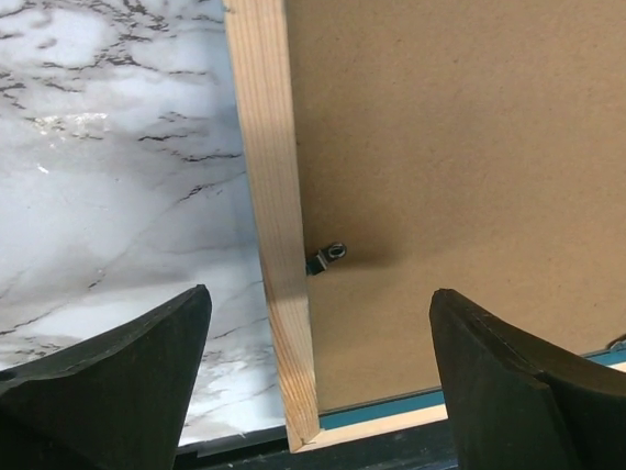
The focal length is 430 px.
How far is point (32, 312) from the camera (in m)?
0.15
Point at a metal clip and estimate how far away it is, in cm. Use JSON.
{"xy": [334, 252], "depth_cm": 15.8}
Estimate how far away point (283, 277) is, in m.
0.15
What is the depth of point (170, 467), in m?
0.11
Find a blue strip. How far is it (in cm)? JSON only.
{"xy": [417, 402], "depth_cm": 22.1}
